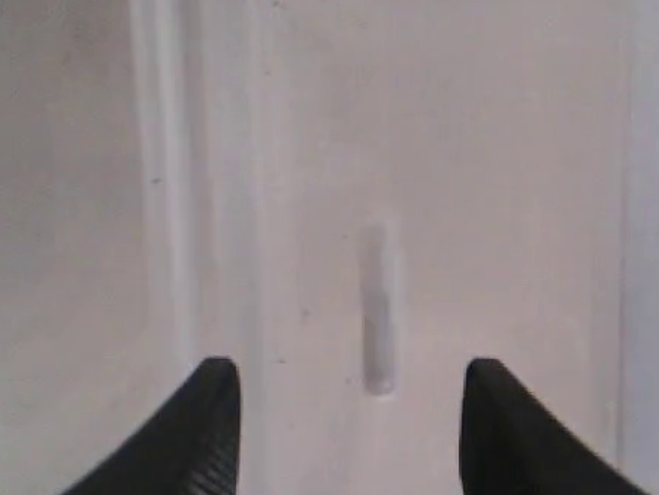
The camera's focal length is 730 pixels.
Input: Is it the spot at (371, 310) or the spot at (599, 468) that's closer to the camera? Return JSON.
Output: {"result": "spot at (599, 468)"}
Input: Work out how far the spot at (8, 237) is from the spot at (227, 322). (in millimetres) A rough figure will do. Return JSON.
Output: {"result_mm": 45}
Input: I'd like the distance from the camera to the spot at (227, 322). (in millimetres) A rough figure will do. Return JSON.
Output: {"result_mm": 141}
Input: Say the depth of the spot at (8, 237). (in millimetres) A rough figure will do. Return JSON.
Output: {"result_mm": 144}
Input: Work out which of the spot at (199, 287) and the spot at (226, 437) is closer to the camera. Return JSON.
Output: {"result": "spot at (226, 437)"}
Input: How far away from the viewer does the spot at (526, 361) sit, in millimetres? A rough figure will do. Return JSON.
Output: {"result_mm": 129}
